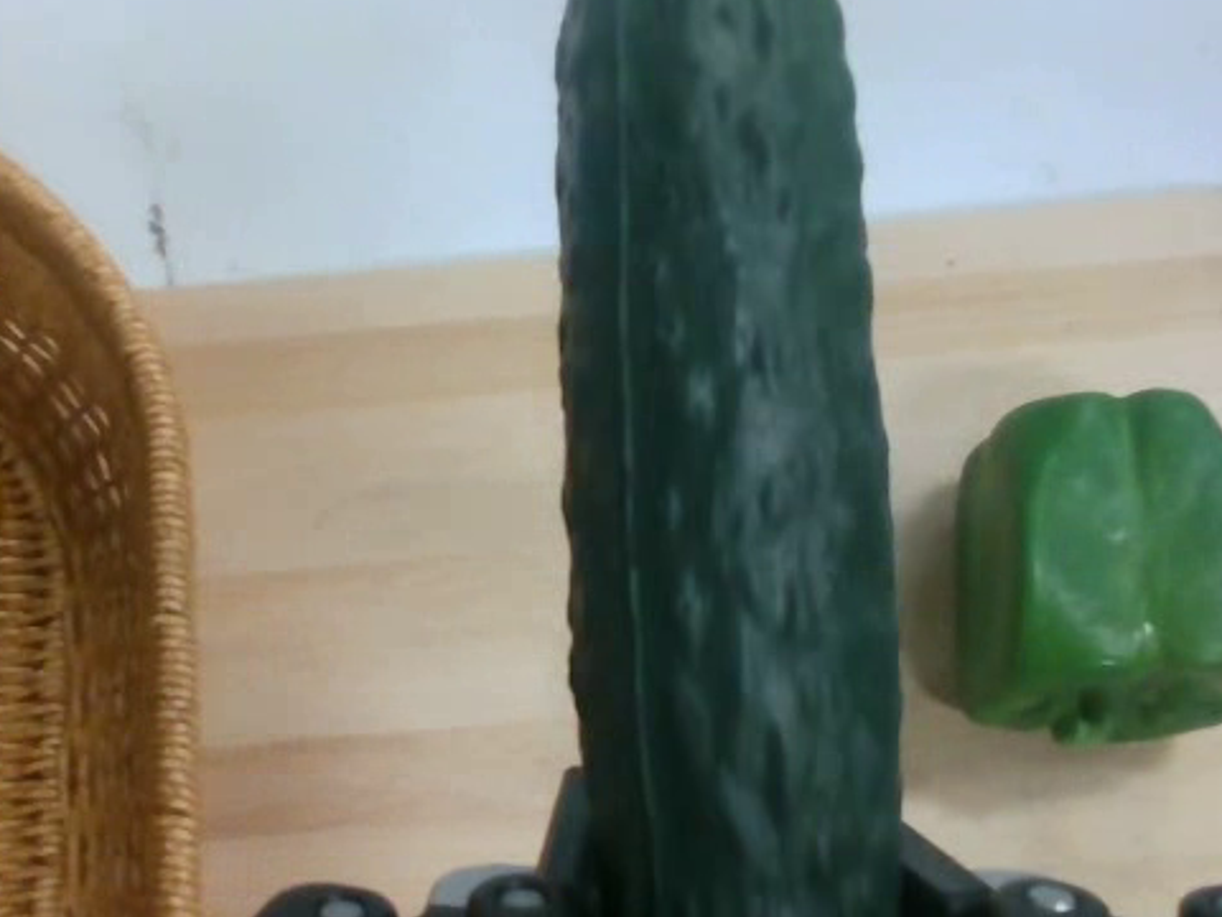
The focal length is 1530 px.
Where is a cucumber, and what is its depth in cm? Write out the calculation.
Pixel: (724, 436)
Edges: (569, 529), (890, 515)
Span in the image = √((890 − 569)² + (529 − 515)²) = 321 px
True span ≈ 3.0 cm
Depth = focal length × true span / span in the image = 1530 × 3.0 / 321 = 14.3 cm
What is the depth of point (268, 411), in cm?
43.6
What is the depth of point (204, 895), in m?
0.391
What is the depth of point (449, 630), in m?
0.414
